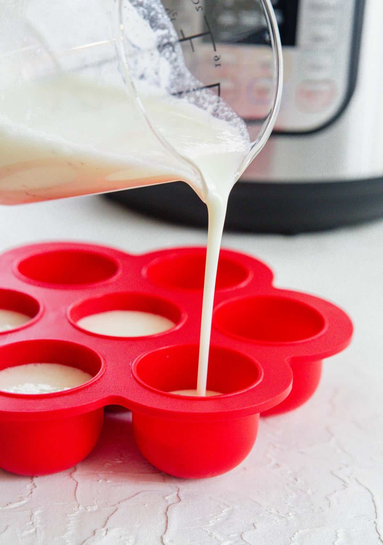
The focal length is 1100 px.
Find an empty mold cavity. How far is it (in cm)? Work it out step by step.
Location: (186, 367)
Opposite edges: (133, 367), (259, 372)
Span in the image = sqrt((259 - 133)^2 + (372 - 367)^2) = 126 px
Physical span ≈ 5.3 cm
Depth = focal length * physical span / span in the image = 1100 * 5.3 / 126 = 46.3 cm
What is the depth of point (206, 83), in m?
0.477
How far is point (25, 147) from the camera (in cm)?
41.6
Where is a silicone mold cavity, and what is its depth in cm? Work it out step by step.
Location: (125, 305)
Opposite edges: (70, 307), (179, 308)
Span in the image = sqrt((179 - 70)^2 + (308 - 307)^2) = 109 px
Physical span ≈ 5.0 cm
Depth = focal length * physical span / span in the image = 1100 * 5.0 / 109 = 50.5 cm
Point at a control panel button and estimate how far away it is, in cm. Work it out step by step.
Location: (315, 95)
Opposite edges: (296, 103), (335, 87)
Span in the image = sqrt((335 - 296)^2 + (103 - 87)^2) = 42 px
Physical span ≈ 2.3 cm
Depth = focal length * physical span / span in the image = 1100 * 2.3 / 42 = 60.2 cm
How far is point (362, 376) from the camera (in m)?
0.501
